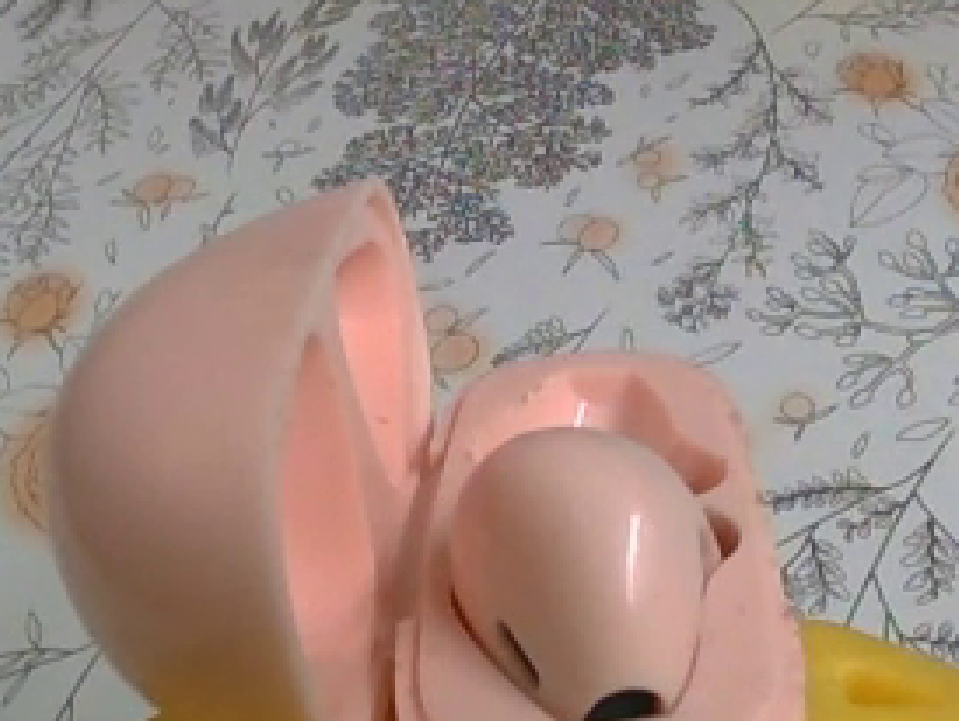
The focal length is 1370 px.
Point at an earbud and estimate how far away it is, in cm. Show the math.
Location: (582, 551)
Opposite edges: (545, 709), (608, 432)
Apparent size = √((608 - 545)² + (709 - 432)²) = 284 px
Real size ≈ 1.3 cm
Distance from the camera = focal length × real size / apparent size = 1370 × 1.3 / 284 = 6.3 cm
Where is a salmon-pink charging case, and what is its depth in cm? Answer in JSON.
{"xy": [257, 474], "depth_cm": 5.9}
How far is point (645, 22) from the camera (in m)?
0.40
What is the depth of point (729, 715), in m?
0.06
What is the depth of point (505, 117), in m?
0.37
